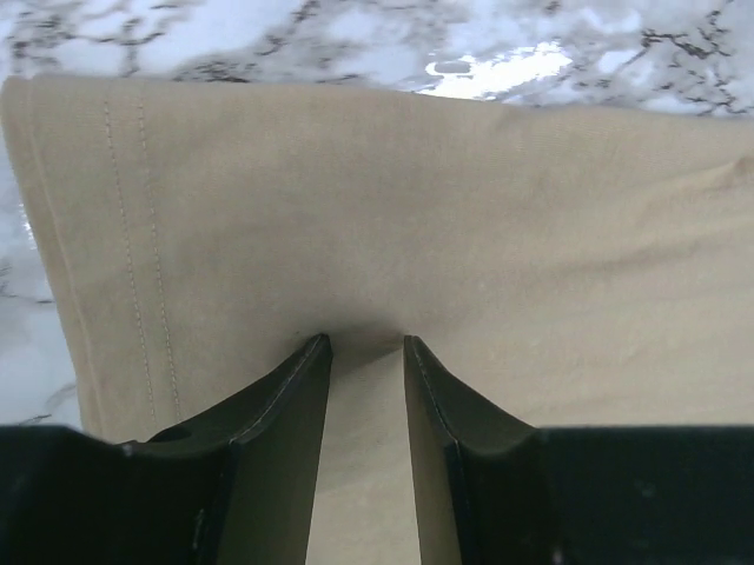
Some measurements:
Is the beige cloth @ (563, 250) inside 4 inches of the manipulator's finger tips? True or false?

true

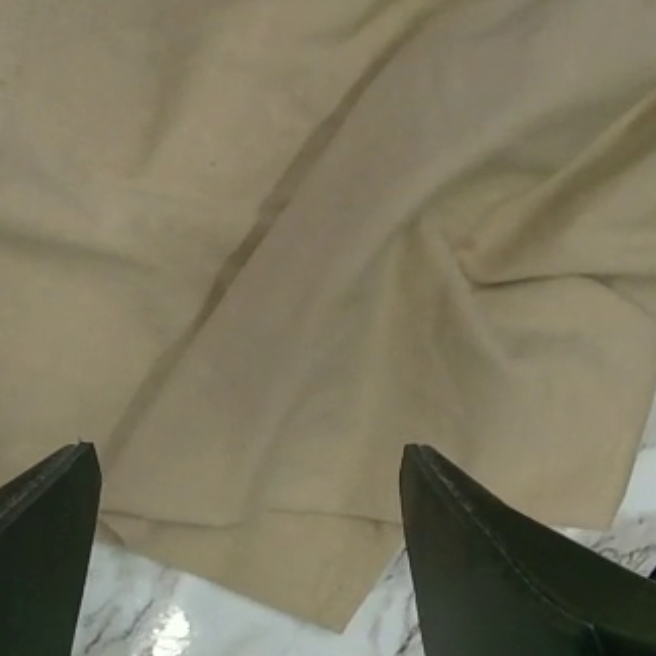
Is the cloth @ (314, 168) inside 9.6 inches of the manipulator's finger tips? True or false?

true

